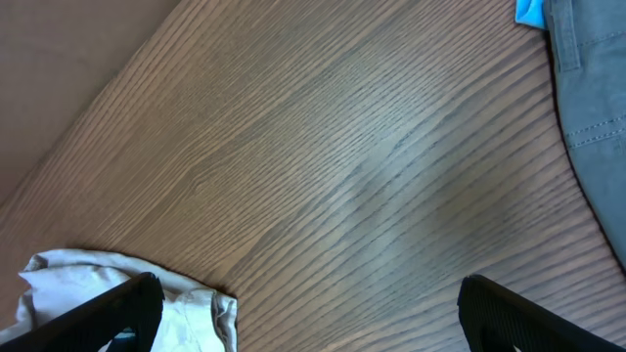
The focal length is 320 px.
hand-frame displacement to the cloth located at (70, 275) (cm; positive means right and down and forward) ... [-29, 19, 22]
